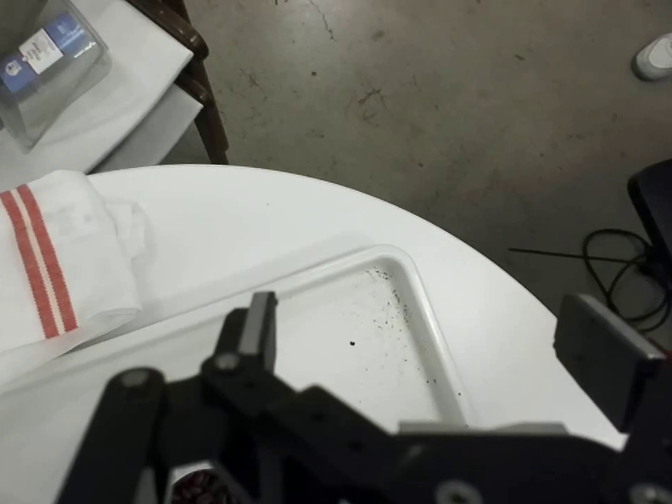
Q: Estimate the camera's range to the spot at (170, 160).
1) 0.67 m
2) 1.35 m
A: 2
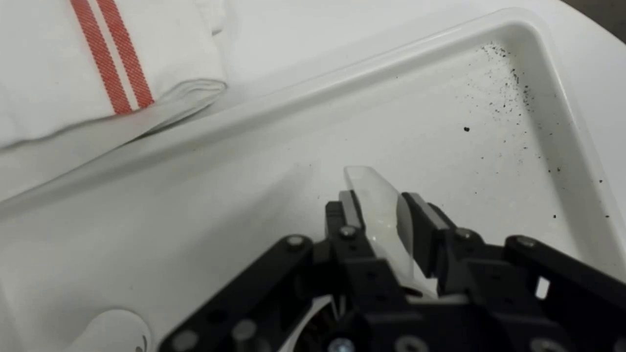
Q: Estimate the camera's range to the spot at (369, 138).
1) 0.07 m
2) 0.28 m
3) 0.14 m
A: 2
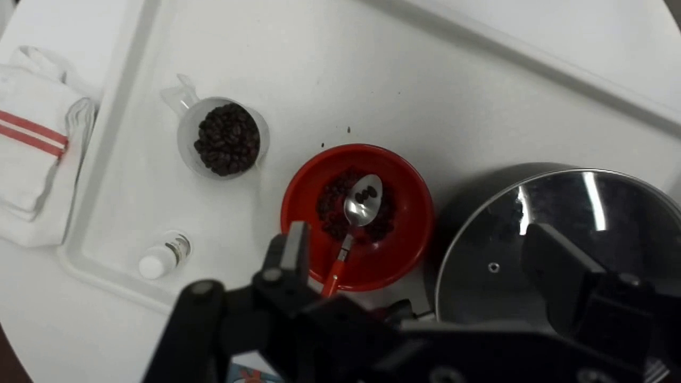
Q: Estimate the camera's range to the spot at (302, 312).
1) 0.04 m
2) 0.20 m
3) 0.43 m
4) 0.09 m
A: 4
